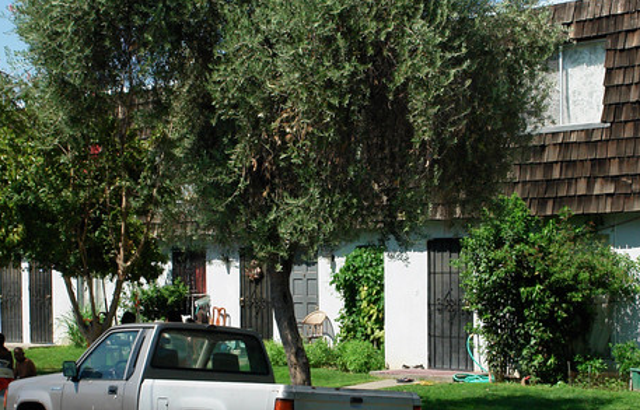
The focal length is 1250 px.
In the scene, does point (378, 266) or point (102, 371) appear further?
point (378, 266)

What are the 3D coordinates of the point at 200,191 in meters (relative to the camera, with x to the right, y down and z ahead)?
(-1.32, -0.15, 13.94)

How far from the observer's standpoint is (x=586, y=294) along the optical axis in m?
19.2

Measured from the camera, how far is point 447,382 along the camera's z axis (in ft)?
65.1

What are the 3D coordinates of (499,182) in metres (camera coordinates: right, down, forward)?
(2.01, -0.25, 13.88)

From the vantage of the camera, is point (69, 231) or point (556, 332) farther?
point (556, 332)

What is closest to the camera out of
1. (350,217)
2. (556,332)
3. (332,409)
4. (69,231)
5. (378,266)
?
(332,409)

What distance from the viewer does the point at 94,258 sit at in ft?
57.2

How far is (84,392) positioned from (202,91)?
141 inches

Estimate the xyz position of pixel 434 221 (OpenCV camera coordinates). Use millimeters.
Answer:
(1946, 285, 21021)

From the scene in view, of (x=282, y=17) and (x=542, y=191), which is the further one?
(x=542, y=191)

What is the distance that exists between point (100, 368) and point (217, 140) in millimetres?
3008

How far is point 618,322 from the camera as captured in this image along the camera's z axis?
64.3 ft

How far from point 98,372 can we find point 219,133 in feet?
10.1

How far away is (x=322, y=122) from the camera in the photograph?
12566 mm

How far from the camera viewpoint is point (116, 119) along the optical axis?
14.9m

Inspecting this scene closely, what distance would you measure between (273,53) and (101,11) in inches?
81.6

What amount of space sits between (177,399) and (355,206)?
2.99m

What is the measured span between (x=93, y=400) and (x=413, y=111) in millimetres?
4243

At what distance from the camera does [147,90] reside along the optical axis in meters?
14.2

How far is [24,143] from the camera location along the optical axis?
51.5 ft

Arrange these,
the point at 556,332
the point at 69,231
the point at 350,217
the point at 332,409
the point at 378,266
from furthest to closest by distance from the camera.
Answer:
the point at 378,266, the point at 556,332, the point at 69,231, the point at 350,217, the point at 332,409

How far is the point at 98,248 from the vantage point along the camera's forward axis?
17204 millimetres
